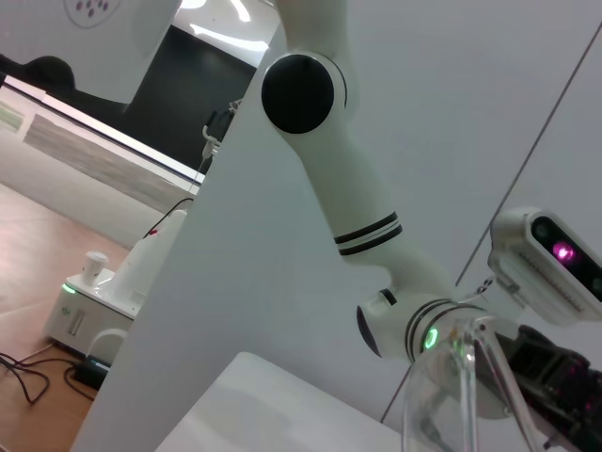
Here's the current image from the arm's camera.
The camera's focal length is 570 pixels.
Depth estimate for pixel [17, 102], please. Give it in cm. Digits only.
409.8
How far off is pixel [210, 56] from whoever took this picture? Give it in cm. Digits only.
393.2
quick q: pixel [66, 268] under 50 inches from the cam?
Nope.
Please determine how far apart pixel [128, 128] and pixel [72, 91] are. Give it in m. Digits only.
4.083
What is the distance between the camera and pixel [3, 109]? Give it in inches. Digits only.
156.8
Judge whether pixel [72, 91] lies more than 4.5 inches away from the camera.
Yep.
